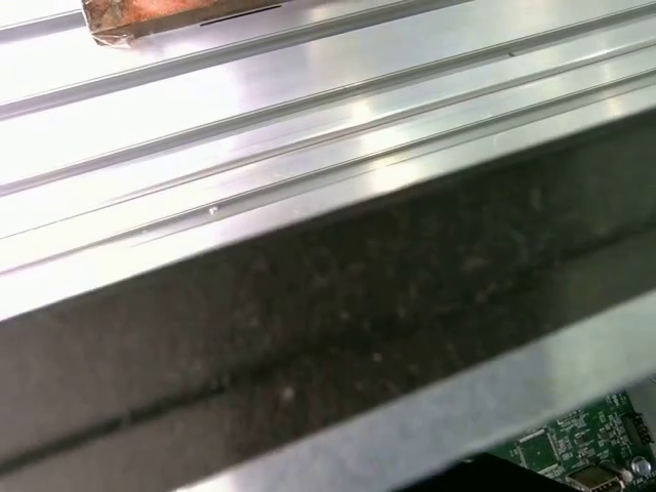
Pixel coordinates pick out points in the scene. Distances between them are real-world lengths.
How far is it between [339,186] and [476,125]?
0.278ft

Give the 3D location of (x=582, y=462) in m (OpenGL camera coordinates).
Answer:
(0.112, -0.093, -0.176)

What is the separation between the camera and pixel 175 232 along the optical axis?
200 mm

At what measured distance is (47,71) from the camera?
20.1 cm

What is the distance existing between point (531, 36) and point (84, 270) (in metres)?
0.273

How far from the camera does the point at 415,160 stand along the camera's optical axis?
21.6 centimetres

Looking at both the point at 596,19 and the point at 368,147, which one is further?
the point at 596,19

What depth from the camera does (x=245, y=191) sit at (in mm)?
205

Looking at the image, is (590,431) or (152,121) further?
(152,121)

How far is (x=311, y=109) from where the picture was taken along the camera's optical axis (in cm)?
21.4

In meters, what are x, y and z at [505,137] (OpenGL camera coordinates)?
(0.098, 0.063, -0.222)

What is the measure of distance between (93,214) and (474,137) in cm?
20.0

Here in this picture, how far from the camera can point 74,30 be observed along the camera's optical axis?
8.07 inches

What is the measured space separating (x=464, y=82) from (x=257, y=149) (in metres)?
0.121

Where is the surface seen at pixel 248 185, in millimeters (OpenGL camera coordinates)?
(-40, 34, -206)

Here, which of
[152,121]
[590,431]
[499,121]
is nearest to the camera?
[590,431]

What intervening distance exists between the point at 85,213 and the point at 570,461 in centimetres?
25.0

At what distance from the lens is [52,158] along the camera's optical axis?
0.643 ft

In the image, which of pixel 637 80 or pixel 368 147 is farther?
pixel 637 80

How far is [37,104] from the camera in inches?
7.82

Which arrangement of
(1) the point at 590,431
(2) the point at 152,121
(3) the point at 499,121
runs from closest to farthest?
(1) the point at 590,431 < (2) the point at 152,121 < (3) the point at 499,121

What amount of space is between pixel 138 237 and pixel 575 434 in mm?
221

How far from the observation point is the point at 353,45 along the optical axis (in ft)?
0.723
